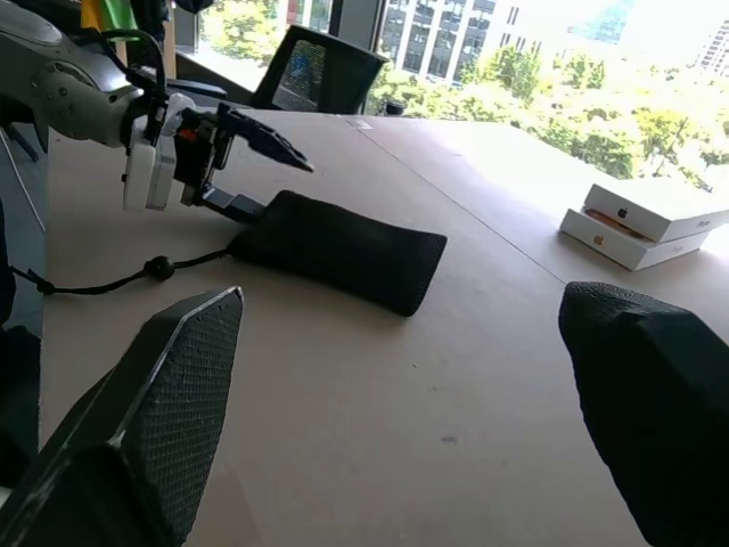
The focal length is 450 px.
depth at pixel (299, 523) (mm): 182
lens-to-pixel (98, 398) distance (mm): 61
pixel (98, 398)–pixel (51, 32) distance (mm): 356
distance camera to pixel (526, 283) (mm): 394
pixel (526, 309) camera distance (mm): 356
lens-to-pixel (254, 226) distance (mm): 358
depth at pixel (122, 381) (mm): 63
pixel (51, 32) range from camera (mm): 310
